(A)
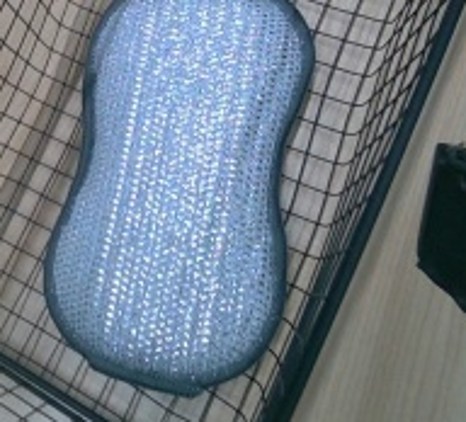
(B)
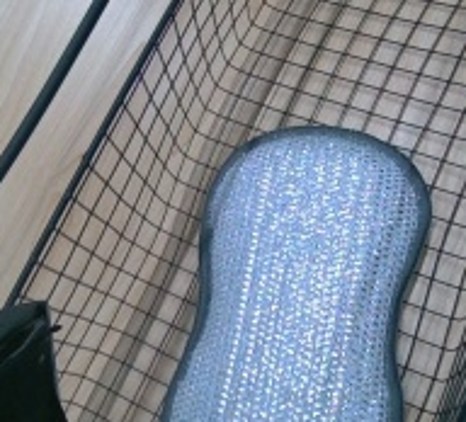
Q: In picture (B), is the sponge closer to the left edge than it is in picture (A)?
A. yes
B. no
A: B.
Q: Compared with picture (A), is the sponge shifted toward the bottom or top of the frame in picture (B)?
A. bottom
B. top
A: A.
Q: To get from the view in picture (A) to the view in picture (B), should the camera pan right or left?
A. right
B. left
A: B.
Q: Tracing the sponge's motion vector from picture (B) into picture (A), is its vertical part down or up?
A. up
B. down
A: A.
